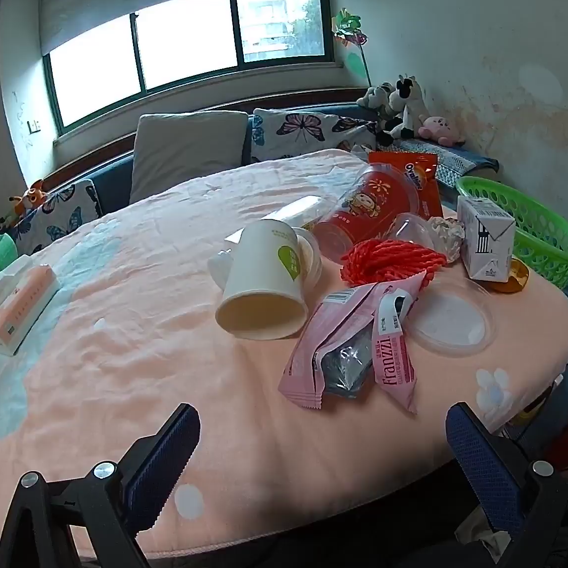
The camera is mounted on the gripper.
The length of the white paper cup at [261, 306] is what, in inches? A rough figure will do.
I'd guess 4 in.
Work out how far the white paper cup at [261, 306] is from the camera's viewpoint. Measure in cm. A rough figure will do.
Looks like 22 cm.
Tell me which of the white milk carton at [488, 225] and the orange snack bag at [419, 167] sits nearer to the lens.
The closer one is the white milk carton.
